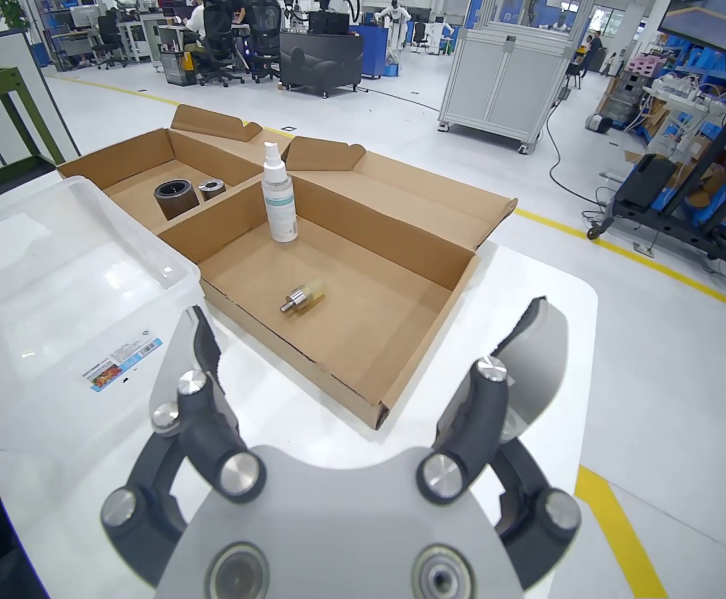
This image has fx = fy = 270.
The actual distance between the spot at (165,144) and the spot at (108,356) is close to 540 millimeters.
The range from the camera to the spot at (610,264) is 1445 millimeters.
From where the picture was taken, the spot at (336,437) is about 246 millimeters away.
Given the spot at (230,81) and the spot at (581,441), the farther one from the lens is the spot at (230,81).
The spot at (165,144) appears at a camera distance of 556 millimeters.
